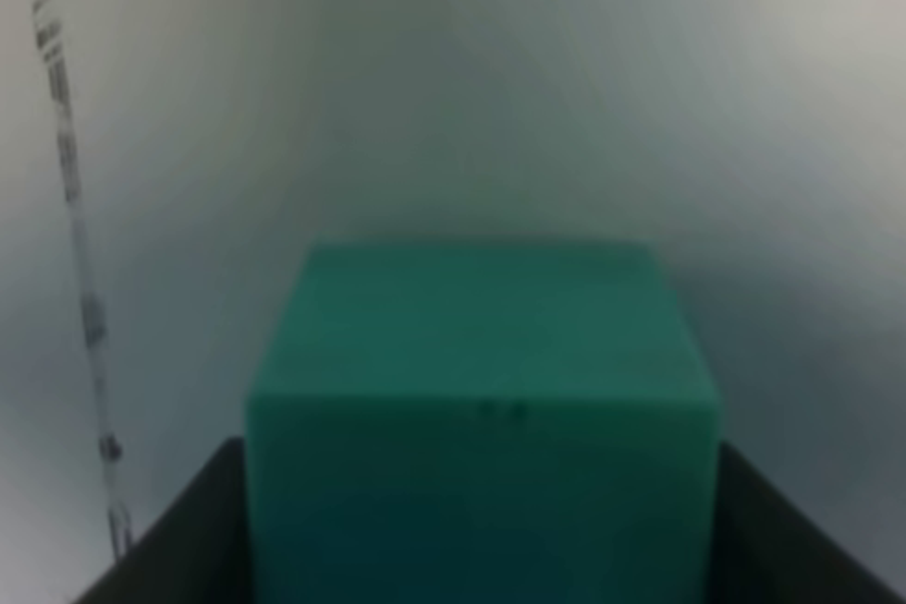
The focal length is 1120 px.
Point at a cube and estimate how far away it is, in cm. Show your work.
Position in the image: (481, 433)
Edge pixels: (246, 443), (718, 443)
Size in the image = 718 - 246 = 472 px
True size ≈ 4.1 cm
Depth = focal length * true size / size in the image = 1120 * 4.1 / 472 = 9.7 cm
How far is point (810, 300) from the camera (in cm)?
13.4
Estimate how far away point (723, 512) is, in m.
0.104
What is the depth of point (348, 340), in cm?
11.1
